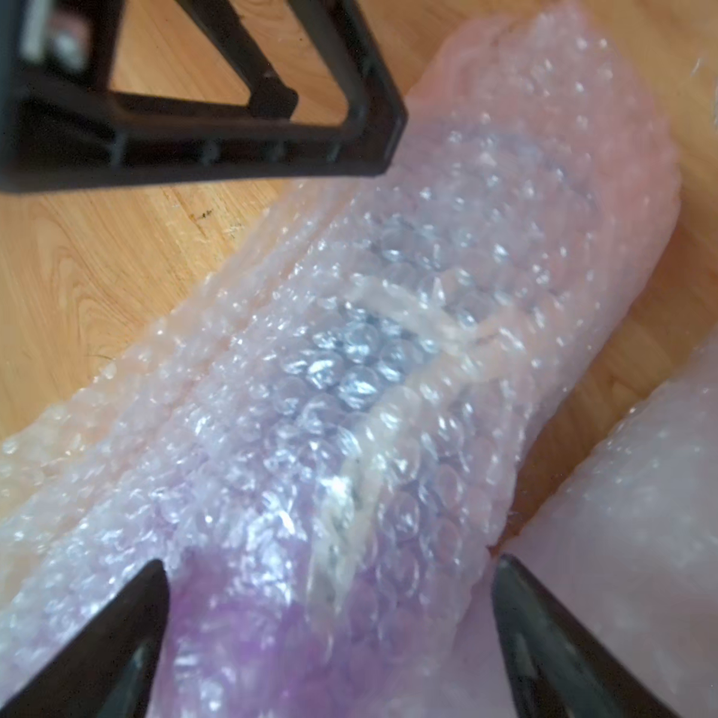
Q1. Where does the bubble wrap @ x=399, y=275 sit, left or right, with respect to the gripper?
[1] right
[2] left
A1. [1] right

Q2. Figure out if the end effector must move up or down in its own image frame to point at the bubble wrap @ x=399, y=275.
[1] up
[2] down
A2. [1] up

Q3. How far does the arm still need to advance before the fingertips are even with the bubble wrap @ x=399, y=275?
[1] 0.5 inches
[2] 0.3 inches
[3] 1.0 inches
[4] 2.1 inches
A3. [4] 2.1 inches

